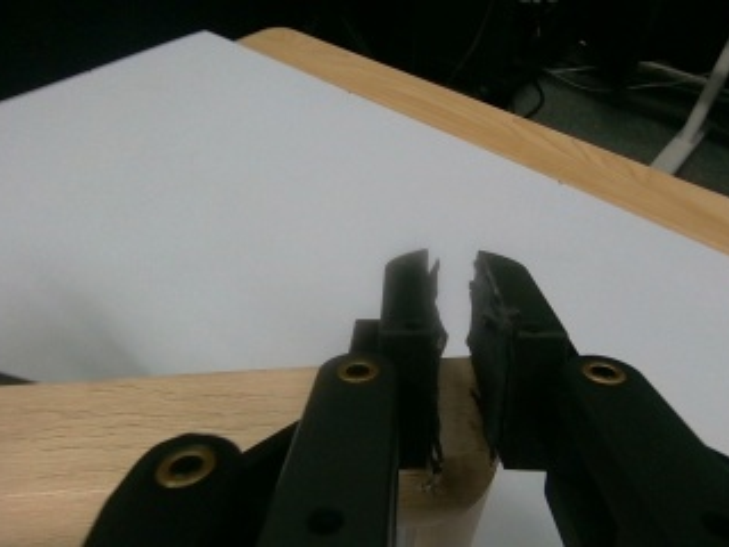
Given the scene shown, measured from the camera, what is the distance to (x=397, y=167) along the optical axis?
35.5 centimetres

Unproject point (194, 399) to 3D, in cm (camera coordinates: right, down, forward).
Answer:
(-3.1, 2.4, 9.5)

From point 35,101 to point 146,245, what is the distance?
217 mm

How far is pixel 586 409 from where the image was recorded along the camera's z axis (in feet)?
0.20

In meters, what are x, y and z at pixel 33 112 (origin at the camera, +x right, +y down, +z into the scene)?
(-0.261, -0.127, 0.410)

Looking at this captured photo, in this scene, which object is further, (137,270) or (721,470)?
(137,270)

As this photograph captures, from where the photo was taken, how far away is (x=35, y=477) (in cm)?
8.4

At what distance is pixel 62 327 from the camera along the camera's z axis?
0.27 m

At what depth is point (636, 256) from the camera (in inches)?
11.44

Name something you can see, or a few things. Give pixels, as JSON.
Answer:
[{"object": "block", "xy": [146, 441]}]

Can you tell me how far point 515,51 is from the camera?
1596mm

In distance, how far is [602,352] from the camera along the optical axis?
245 mm

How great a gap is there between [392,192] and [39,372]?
0.22m

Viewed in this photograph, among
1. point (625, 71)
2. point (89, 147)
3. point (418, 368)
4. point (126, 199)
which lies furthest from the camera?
point (625, 71)

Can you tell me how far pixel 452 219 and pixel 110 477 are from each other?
0.26 meters

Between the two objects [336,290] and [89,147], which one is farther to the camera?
[89,147]

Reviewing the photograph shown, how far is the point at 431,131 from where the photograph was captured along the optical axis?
387mm

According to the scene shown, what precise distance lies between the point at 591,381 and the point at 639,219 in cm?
29.2
